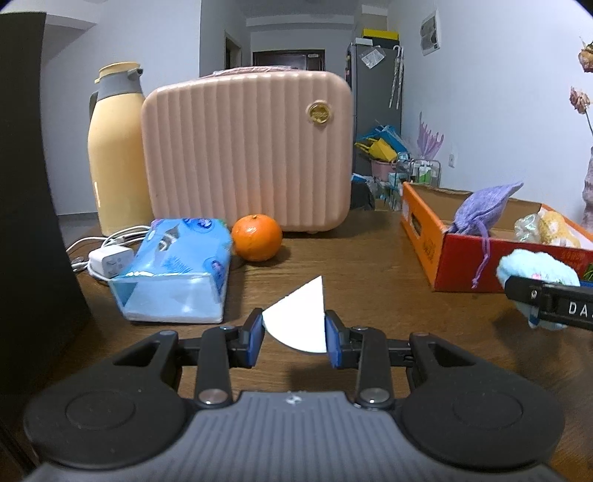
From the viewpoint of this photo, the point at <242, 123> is 33.1 cm away.
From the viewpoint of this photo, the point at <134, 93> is 36.0 cm away.
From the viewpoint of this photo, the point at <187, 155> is 35.0 cm away.
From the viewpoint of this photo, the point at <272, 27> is 345.2 cm away.
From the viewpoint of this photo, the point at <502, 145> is 103.8 cm away.
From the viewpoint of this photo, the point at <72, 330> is 20.2 cm away.
